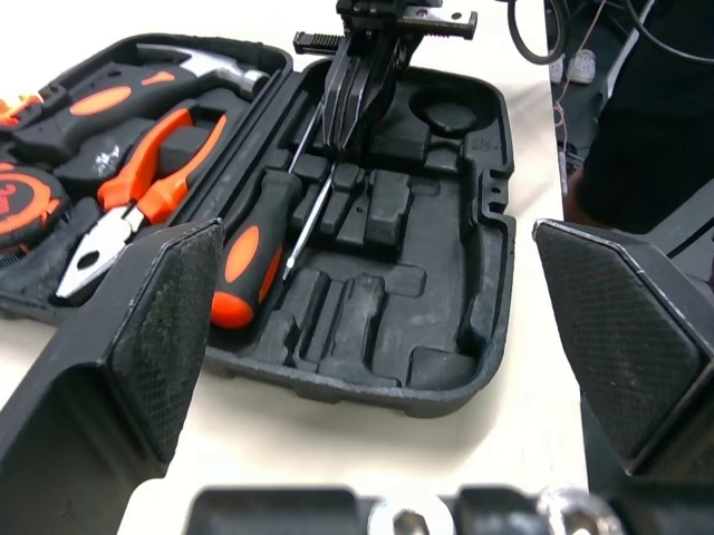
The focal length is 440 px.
Which would the camera see as farther away: the point at column 428, row 186 or the point at column 500, row 498?
Answer:
the point at column 428, row 186
Estimate the distance from the camera to the point at column 548, row 126. (in cm)
Answer:
34.5 cm
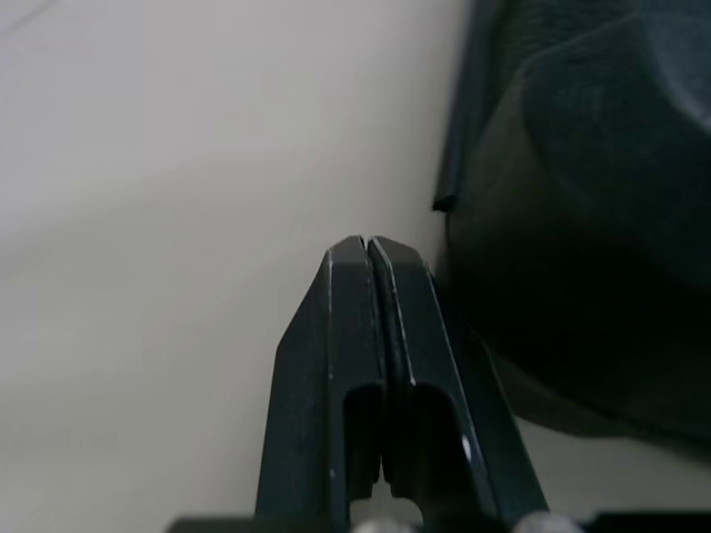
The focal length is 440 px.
Estimate the distance from the camera to the point at column 332, row 261. (in cm)
Answer:
7.3 cm
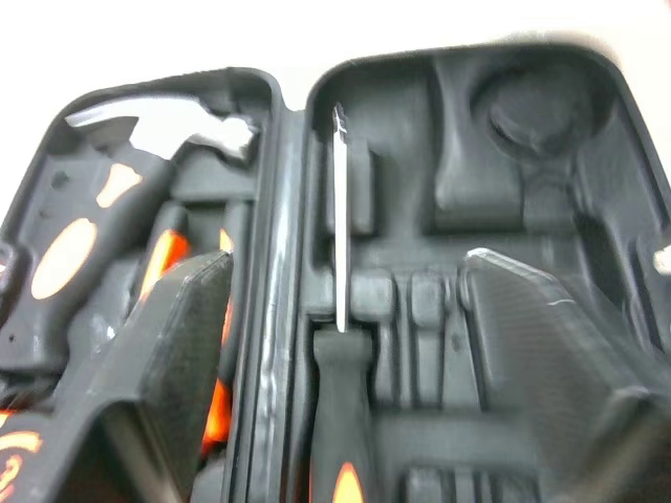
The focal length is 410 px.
Estimate the distance from the camera to the point at column 350, row 135. (in cm)
Answer:
19.9 cm
